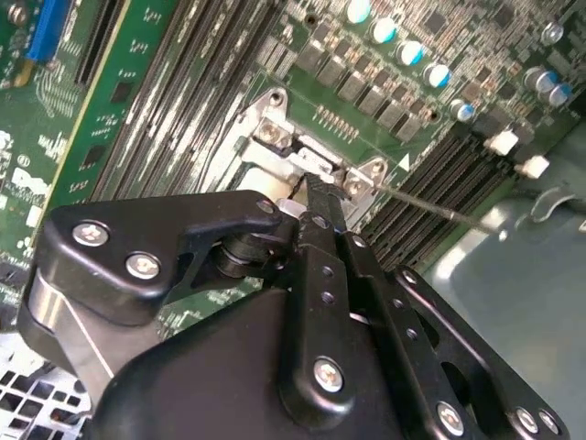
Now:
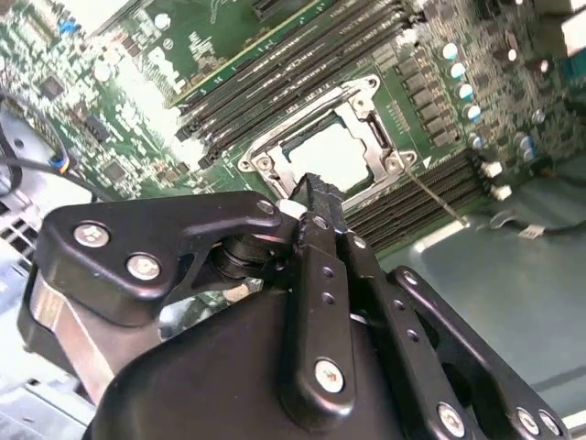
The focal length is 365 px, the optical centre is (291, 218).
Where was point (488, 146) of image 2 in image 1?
[487, 107]
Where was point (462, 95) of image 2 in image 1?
[409, 57]
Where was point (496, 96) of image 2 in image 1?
[468, 35]
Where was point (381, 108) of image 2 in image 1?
[305, 124]
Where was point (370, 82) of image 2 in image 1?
[274, 97]
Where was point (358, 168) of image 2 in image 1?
hidden
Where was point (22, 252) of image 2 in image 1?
[13, 410]
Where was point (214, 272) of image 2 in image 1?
on the gripper
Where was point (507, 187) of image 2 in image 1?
[539, 157]
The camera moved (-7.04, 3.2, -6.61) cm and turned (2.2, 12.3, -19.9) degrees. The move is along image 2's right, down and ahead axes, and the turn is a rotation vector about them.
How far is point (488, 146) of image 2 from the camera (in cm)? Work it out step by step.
Same point in image 1: (487, 107)
Lens distortion: small
With the camera's turn undone = (487, 107) rotated by (-2.2, -12.3, 19.9) degrees = (416, 184)
Shift in x = 416 - 488 = -72 px
Pixels from centre = 416 - 291 = 125 px
Depth = (focal length × move right - pixels from centre × move ahead) / shift = (365 × (-7.04) - 125 × (-6.61)) / (-72) = (-2569.6 - (-826.25)) / (-72) = -1743.35 / (-72) = 24.2 cm
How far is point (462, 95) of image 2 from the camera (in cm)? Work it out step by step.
Same point in image 1: (409, 57)
Lens distortion: small
With the camera's turn undone = (409, 57) rotated by (-2.2, -12.3, 19.9) degrees = (369, 115)
Shift in x = 369 - 462 = -93 px
Pixels from centre = 369 - 291 = 78 px
Depth = (focal length × move right - pixels from centre × move ahead) / shift = (365 × (-7.04) - 78 × (-6.61)) / (-93) = (-2569.6 - (-515.58)) / (-93) = -2054.02 / (-93) = 22.1 cm
